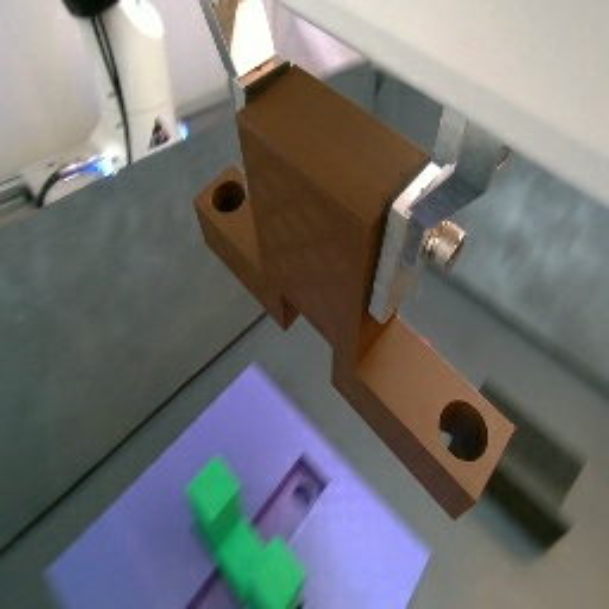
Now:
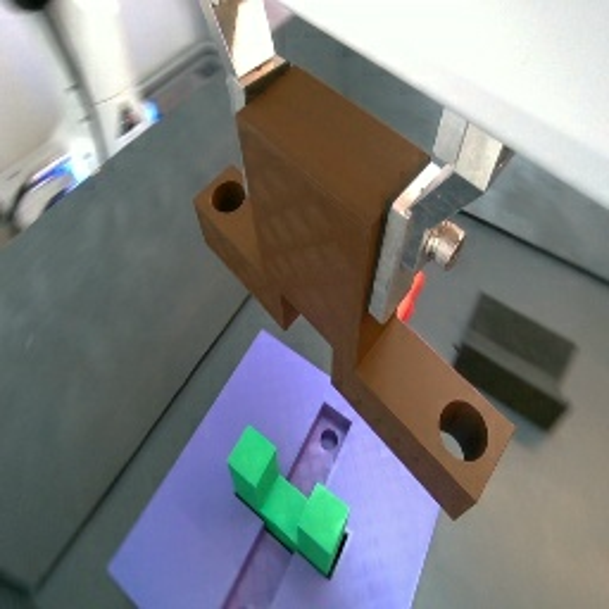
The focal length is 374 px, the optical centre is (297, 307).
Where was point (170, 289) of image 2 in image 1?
[169, 301]
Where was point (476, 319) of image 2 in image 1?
hidden
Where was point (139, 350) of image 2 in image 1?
[128, 354]
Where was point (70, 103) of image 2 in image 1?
[109, 109]
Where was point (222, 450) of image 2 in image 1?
[189, 476]
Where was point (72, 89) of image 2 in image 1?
[111, 96]
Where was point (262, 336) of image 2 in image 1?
[250, 372]
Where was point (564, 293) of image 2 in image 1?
[577, 402]
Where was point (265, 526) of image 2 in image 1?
[219, 569]
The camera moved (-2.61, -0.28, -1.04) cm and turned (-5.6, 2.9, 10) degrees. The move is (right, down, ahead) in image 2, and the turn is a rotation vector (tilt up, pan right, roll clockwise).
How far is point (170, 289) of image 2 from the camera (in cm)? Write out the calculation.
Same point in image 1: (169, 301)
Lens distortion: small
Corrected for the turn = (169, 301) rotated by (5.6, -2.9, -10) degrees = (145, 289)
Shift in x = 145 - 170 = -25 px
Pixels from centre = 145 - 297 = -152 px
Depth = (focal length × move right - pixels from centre × move ahead) / shift = (374 × (-2.61) - (-152) × (-1.04)) / (-25) = (-976.14 - 158.08) / (-25) = -1134.22 / (-25) = 45.4 cm
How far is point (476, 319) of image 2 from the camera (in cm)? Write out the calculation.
Same point in image 1: hidden, so can't triangulate
Estimated depth ≈ 49.1 cm
